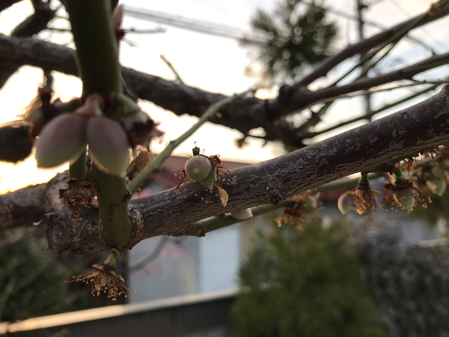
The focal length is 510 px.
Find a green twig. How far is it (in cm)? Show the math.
Location: (375, 111)
Opposite edges: (307, 136), (446, 81)
Span in the image = √((446 − 307)² + (136 − 81)²) = 149 px
Physical span ≈ 8.1 cm
Depth = focal length × physical span / span in the image = 510 × 8.1 / 149 = 27.7 cm
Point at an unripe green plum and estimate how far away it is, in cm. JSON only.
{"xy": [198, 168], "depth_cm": 16.4}
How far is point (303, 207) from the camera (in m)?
0.228
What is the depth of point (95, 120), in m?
0.115
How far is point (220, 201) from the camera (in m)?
0.170
